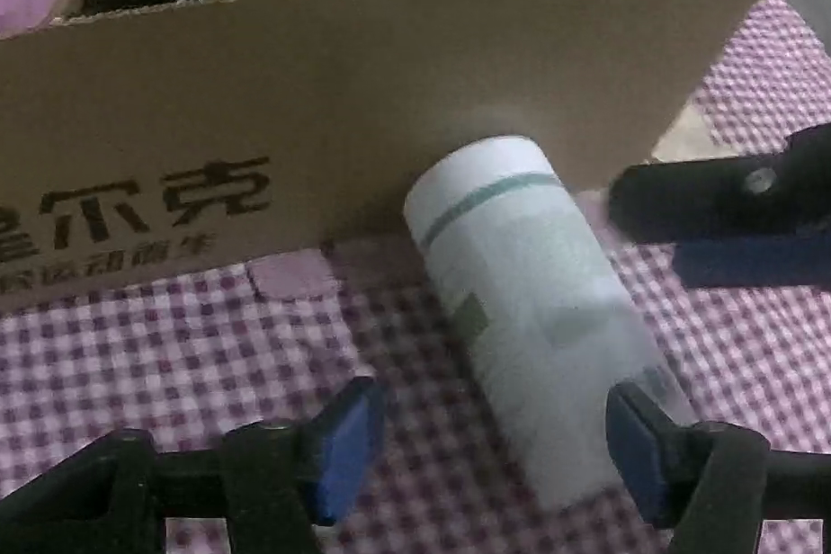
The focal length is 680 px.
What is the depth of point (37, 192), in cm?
13.9
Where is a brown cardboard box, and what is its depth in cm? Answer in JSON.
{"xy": [81, 154], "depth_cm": 13.6}
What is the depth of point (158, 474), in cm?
8.9
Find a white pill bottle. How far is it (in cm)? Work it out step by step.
Pixel: (536, 304)
Endpoints: (468, 354), (615, 274)
Size in pixels = √((615 - 468)² + (354 - 274)²) = 167 px
Physical size ≈ 4.6 cm
Distance from the camera = focal length × physical size / size in pixels = 680 × 4.6 / 167 = 18.7 cm
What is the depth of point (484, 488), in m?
0.191
